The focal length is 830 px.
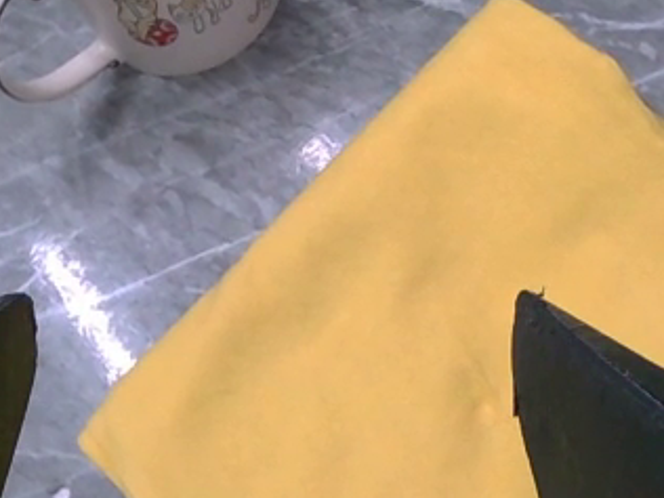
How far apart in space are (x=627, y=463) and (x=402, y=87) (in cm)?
26.3

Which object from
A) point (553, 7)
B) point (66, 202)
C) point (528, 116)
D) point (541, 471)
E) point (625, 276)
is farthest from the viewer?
point (66, 202)

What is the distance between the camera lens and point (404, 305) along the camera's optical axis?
317 mm

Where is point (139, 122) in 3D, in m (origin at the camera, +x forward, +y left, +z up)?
(0.403, 0.095, 0.063)

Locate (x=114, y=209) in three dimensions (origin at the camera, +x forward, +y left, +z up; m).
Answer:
(0.390, 0.104, 0.019)

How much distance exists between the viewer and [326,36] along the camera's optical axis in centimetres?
39.4

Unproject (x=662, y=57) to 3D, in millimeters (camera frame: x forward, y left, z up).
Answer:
(352, -140, 82)

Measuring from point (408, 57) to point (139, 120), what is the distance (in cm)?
13.5

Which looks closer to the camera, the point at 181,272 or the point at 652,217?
the point at 652,217

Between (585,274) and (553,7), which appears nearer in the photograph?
(585,274)

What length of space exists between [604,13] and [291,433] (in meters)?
0.23

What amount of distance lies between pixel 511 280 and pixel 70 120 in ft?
0.78

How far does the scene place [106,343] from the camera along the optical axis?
1.211 feet

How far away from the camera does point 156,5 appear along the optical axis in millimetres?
350

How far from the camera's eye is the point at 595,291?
29.6 cm

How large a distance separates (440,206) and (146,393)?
13.7 centimetres

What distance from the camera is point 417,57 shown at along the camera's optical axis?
1.243 ft

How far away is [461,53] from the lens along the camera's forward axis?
333 millimetres

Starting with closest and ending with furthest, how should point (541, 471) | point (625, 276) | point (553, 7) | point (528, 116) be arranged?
1. point (541, 471)
2. point (625, 276)
3. point (528, 116)
4. point (553, 7)

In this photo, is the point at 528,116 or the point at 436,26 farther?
the point at 436,26

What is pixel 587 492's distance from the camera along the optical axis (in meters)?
0.11

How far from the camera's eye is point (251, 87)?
39.4 cm

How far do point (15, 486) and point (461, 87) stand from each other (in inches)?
10.02
